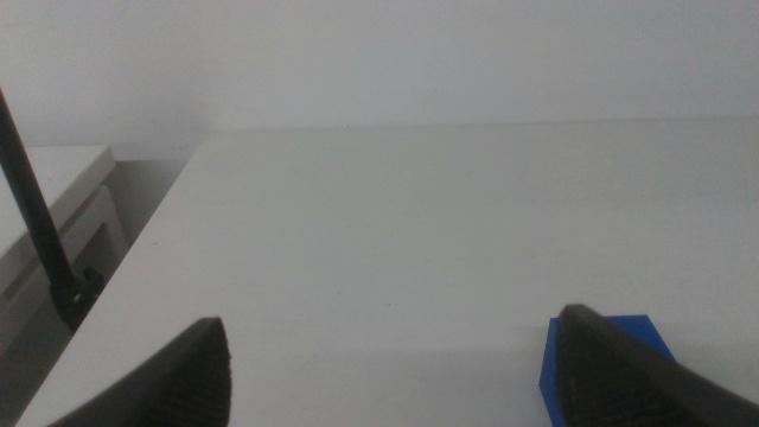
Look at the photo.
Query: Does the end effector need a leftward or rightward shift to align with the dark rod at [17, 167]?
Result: left
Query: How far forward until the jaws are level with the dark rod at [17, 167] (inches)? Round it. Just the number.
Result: 11
